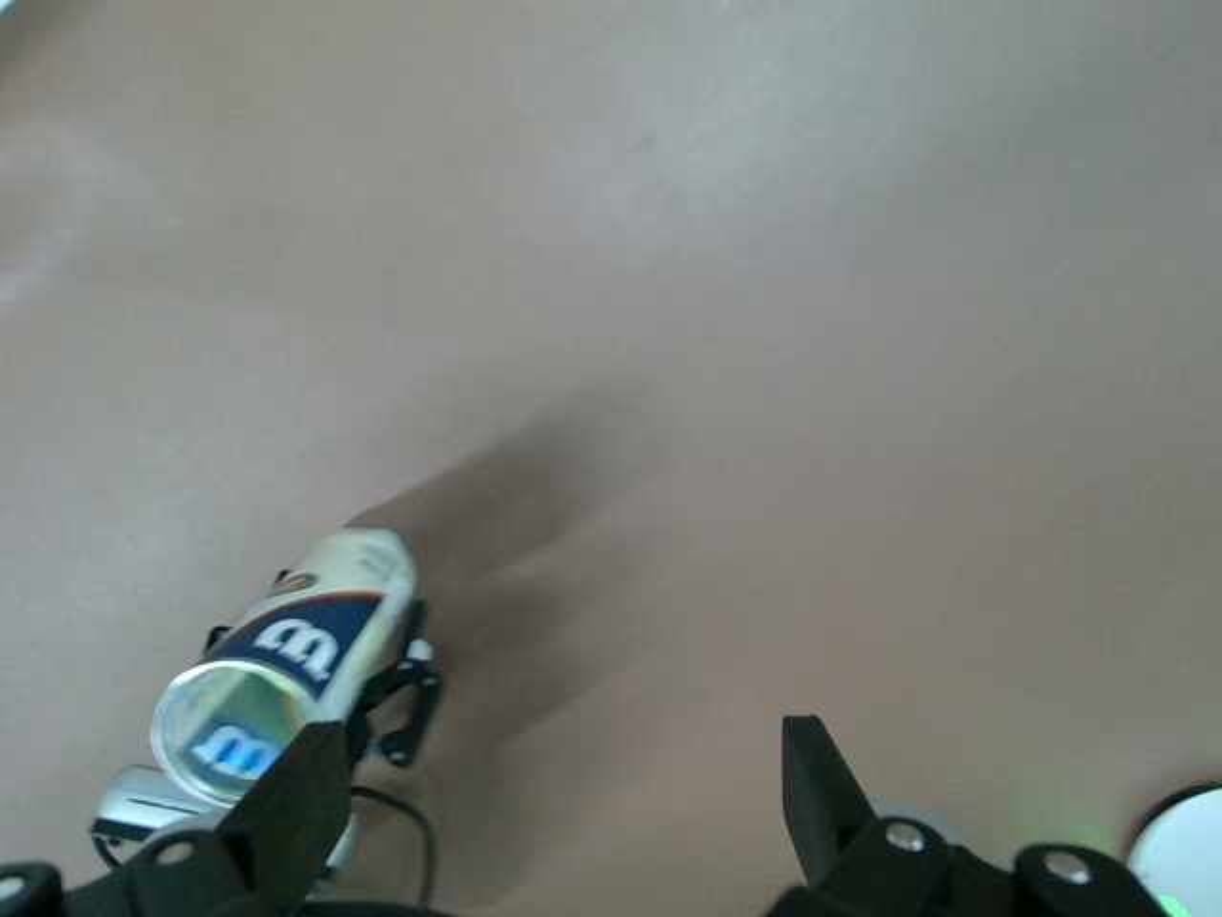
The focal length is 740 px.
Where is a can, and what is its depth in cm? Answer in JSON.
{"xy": [294, 663], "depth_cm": 34.1}
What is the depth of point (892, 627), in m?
0.56
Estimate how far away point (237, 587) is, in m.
0.53
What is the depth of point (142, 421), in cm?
50.0
